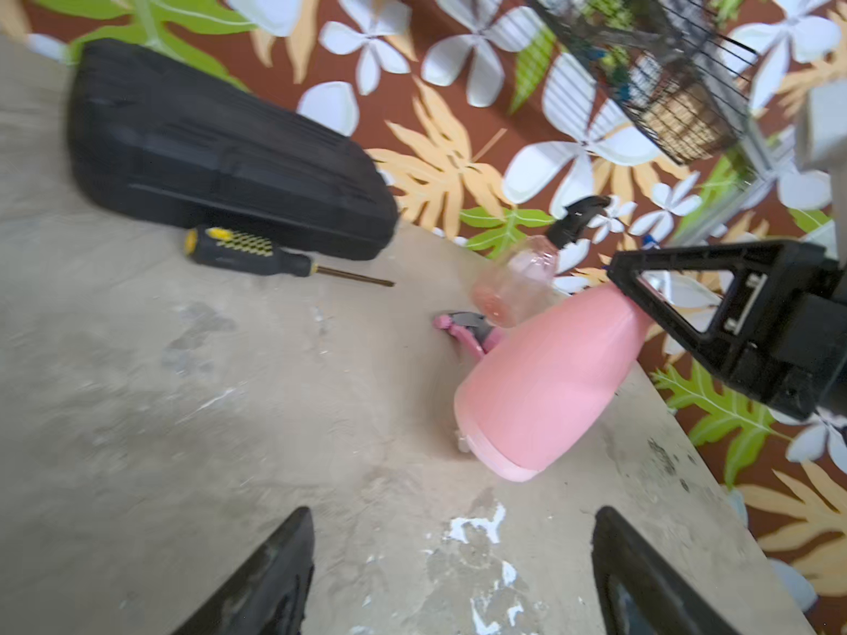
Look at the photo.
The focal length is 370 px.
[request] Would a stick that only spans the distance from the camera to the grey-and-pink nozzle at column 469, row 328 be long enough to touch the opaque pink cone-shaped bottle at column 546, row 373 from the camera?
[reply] Yes
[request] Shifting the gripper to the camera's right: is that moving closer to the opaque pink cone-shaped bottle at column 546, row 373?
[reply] Yes
